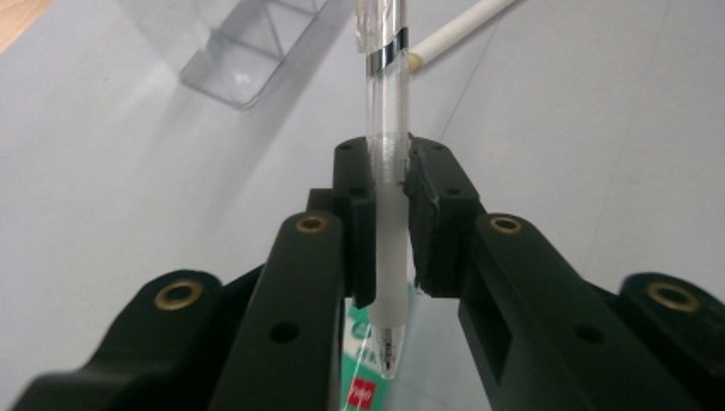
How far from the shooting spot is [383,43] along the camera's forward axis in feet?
0.304

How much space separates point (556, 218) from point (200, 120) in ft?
0.690

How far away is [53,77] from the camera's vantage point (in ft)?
0.806

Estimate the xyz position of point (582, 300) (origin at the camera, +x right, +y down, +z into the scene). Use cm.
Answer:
(3.6, 1.6, 6.1)

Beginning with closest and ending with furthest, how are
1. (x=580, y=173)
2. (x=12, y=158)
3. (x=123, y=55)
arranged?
(x=580, y=173), (x=12, y=158), (x=123, y=55)

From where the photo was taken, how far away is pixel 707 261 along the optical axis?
0.588ft

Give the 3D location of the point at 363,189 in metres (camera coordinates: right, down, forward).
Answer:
(0.000, -0.004, 0.087)

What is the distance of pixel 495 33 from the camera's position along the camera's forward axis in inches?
9.28

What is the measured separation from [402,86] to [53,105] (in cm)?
25.7

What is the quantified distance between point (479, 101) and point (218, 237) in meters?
0.167

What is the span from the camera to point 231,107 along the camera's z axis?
22.8cm

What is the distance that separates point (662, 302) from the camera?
0.063 meters

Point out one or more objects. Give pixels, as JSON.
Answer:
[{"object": "clear plastic pen", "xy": [385, 184]}]

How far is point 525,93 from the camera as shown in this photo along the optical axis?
0.218 metres

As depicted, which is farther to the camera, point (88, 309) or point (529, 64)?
point (529, 64)

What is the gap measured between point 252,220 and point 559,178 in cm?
16.7

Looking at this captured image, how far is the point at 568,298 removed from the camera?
0.061 meters

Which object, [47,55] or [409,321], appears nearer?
[409,321]
